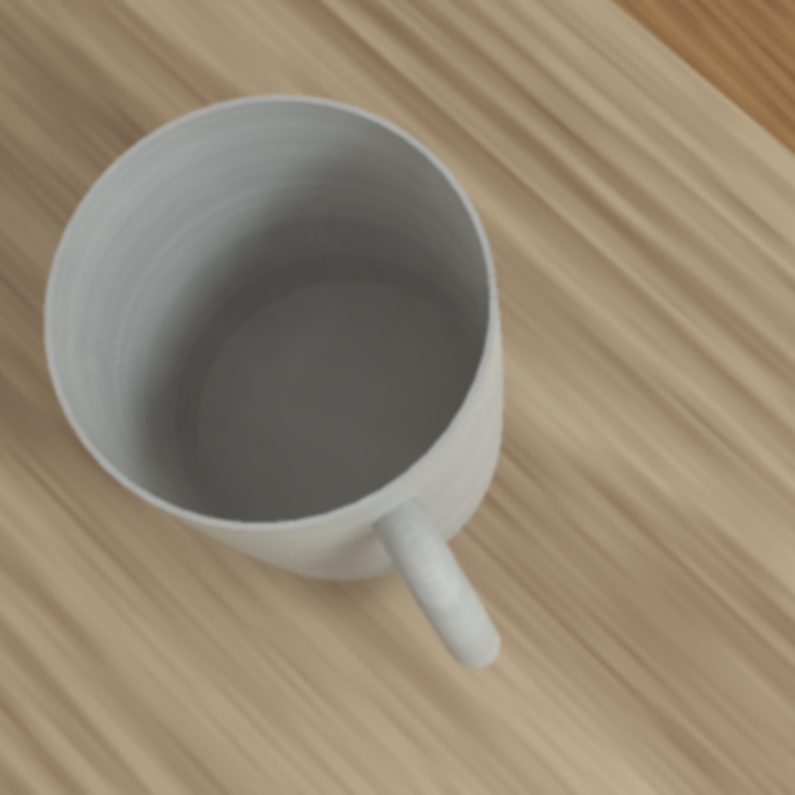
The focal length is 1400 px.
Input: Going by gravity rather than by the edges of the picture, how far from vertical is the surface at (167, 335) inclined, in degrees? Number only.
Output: 2
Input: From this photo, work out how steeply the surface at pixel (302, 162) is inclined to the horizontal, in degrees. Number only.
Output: 90
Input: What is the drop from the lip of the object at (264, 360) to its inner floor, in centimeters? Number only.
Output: 10
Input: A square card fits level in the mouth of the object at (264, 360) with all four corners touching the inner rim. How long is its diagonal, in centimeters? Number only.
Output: 8
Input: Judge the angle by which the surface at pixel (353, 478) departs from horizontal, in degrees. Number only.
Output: 0
